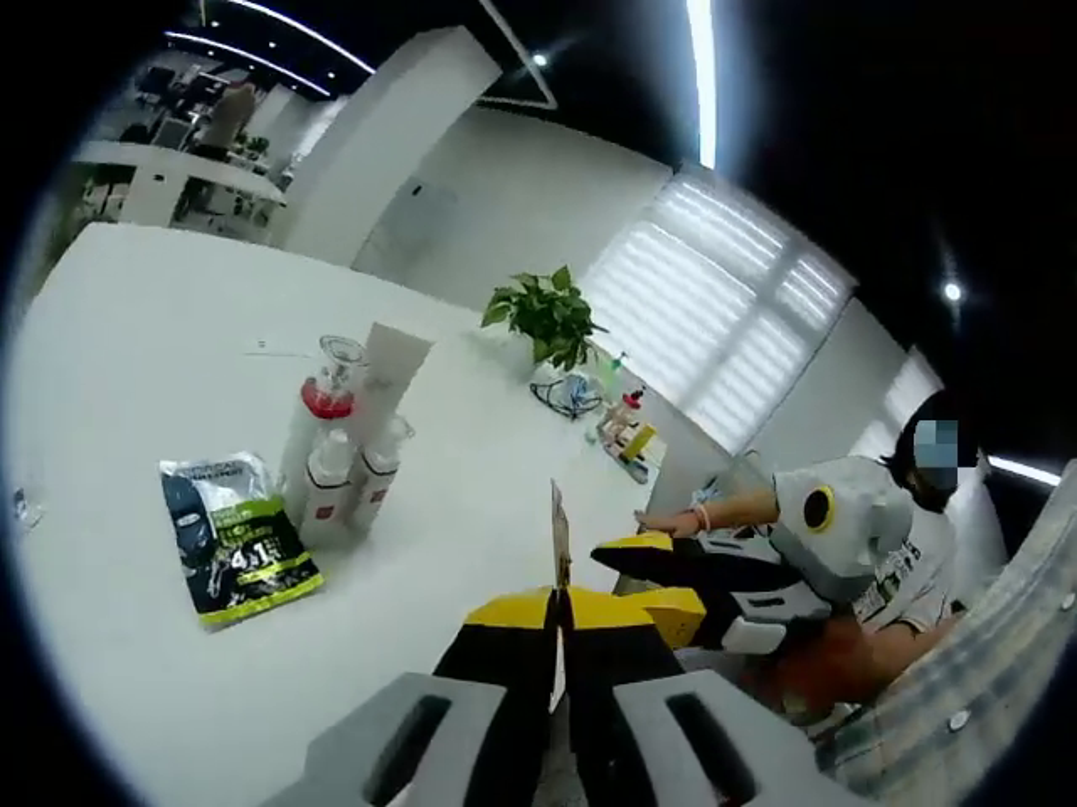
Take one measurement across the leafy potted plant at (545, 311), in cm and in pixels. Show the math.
True span ~ 31.7 cm
Opposite edges: (512, 287), (588, 343)
Span in the image = sqrt((588 - 512)**2 + (343 - 287)**2) = 94 px
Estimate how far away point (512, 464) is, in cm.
61.3
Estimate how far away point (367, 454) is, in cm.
26.2
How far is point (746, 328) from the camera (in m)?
2.198
